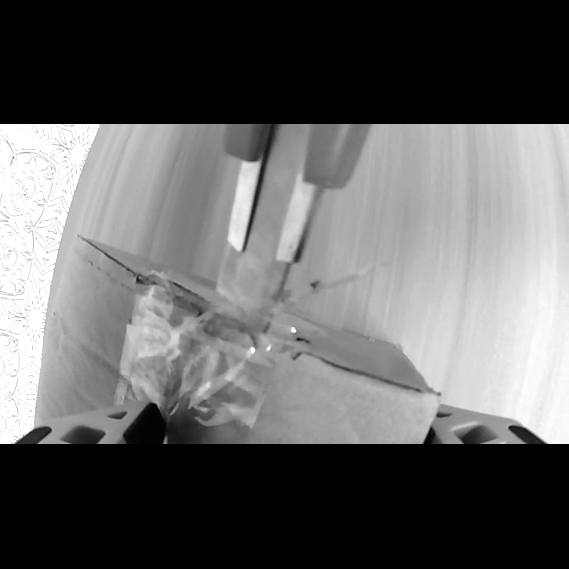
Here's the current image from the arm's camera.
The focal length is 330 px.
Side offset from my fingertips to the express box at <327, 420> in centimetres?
right by 1.1

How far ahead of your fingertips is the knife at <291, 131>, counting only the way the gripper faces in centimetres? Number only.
1.3

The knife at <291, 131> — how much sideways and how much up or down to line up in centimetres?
right by 0.2, up by 7.9

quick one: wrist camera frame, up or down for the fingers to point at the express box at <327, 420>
up

